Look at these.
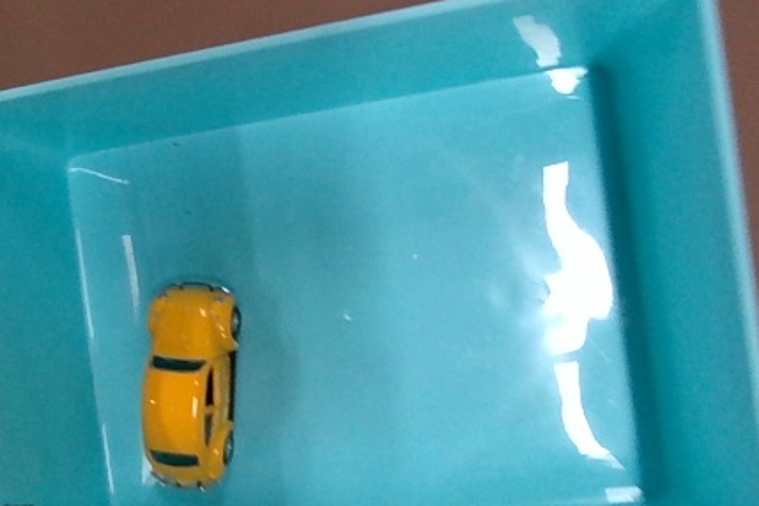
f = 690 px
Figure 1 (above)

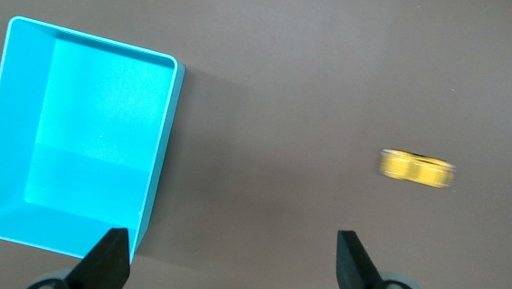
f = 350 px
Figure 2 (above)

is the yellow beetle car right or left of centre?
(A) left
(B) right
B
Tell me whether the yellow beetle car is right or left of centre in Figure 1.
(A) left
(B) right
A
